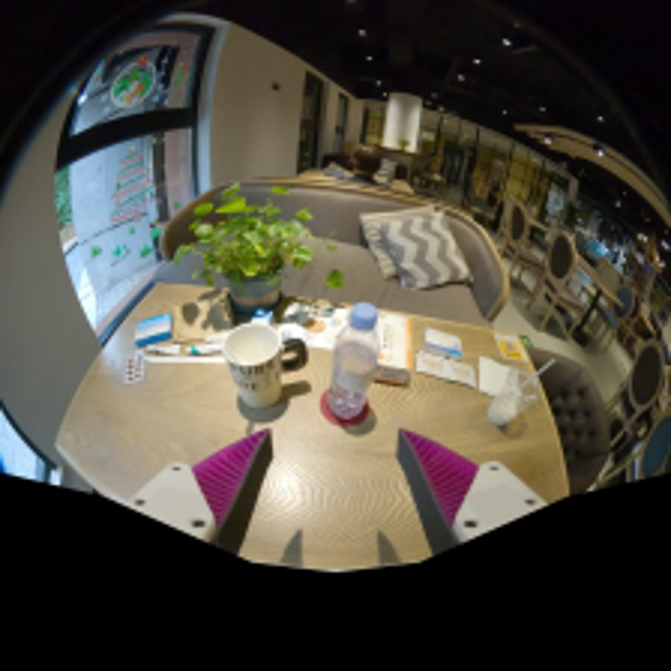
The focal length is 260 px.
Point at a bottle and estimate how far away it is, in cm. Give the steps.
Pixel: (357, 345)
Edge pixels: (333, 355), (376, 366)
Span in pixels = sqrt((376 - 333)^2 + (366 - 355)^2) = 44 px
True span ≈ 5.9 cm
Depth = focal length * true span / span in pixels = 260 * 5.9 / 44 = 34.9 cm
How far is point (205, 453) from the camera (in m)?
0.357
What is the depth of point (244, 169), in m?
1.826
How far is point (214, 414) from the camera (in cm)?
41.4
